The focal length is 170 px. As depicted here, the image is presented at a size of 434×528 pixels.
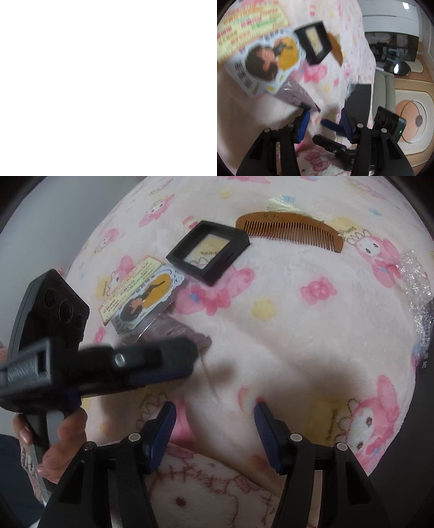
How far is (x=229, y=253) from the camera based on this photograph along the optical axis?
13.5cm

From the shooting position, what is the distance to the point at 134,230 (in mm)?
204

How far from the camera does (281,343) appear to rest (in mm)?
118

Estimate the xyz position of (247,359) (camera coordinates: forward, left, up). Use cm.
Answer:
(12.8, -2.6, 0.1)

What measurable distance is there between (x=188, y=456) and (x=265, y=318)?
12.6cm

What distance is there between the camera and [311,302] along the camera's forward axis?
0.362 ft

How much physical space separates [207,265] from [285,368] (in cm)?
11.4

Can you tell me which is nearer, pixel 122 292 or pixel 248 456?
pixel 248 456

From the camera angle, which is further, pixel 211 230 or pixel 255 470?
pixel 211 230

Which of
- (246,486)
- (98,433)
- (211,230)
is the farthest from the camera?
(98,433)

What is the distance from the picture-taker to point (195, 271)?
14.3cm

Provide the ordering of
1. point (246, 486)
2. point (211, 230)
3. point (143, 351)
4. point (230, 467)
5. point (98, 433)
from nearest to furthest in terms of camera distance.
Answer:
point (143, 351), point (246, 486), point (230, 467), point (211, 230), point (98, 433)

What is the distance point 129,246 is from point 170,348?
0.25m

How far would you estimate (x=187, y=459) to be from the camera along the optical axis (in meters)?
0.11

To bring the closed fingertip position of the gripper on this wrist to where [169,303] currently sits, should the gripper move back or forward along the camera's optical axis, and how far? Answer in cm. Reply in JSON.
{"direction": "forward", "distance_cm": 3.2}

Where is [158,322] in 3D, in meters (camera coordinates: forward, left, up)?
(0.154, 0.054, 0.038)

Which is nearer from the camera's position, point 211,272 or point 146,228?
point 211,272

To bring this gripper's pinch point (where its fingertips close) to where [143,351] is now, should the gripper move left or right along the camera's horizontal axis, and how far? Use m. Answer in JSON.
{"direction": "left", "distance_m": 0.035}

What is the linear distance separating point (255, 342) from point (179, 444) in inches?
4.53

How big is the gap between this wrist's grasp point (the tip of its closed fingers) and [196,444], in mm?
43

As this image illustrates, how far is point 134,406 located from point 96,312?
16.8cm

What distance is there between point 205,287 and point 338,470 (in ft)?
0.55

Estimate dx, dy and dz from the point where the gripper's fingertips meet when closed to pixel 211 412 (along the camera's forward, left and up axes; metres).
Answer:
(0.005, 0.003, -0.006)

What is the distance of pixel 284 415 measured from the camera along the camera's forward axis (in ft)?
0.37

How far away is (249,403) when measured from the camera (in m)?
0.12

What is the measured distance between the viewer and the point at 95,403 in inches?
8.16

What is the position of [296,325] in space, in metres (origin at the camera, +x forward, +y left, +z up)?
(0.114, -0.063, 0.027)
